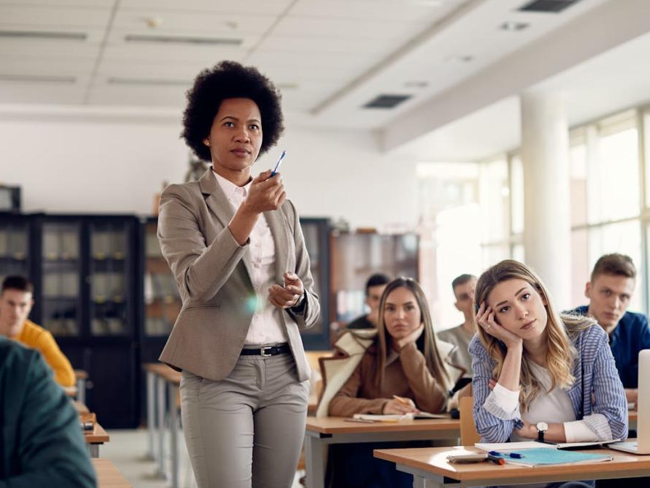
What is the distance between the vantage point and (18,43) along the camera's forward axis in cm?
800

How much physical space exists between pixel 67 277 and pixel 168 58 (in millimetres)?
2972

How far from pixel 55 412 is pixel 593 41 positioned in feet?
20.8

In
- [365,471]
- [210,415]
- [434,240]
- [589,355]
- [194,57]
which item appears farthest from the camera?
[434,240]

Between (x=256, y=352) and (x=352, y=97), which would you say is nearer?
(x=256, y=352)

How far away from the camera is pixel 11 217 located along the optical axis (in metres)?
10.1

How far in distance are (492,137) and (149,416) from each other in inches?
185

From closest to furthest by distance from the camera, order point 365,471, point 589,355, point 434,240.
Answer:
point 589,355 → point 365,471 → point 434,240

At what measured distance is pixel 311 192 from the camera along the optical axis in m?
11.2

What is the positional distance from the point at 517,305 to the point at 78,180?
27.5ft

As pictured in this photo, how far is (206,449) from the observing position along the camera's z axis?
246cm

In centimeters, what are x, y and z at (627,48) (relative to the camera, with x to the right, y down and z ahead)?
(211, -136, 691)

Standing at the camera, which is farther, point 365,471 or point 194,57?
point 194,57

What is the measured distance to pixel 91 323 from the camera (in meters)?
10.4

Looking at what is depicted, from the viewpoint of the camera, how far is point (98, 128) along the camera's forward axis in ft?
35.2

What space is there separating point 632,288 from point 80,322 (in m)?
7.21

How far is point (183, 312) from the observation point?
2538 mm

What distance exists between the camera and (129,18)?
7.34m

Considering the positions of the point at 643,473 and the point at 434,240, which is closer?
the point at 643,473

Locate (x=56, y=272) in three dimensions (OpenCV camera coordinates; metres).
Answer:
(-2.76, 0.30, 10.32)

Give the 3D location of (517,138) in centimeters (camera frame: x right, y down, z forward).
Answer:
(206, -113, 1060)

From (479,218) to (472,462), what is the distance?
9893mm

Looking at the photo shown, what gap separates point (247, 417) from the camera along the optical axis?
250cm
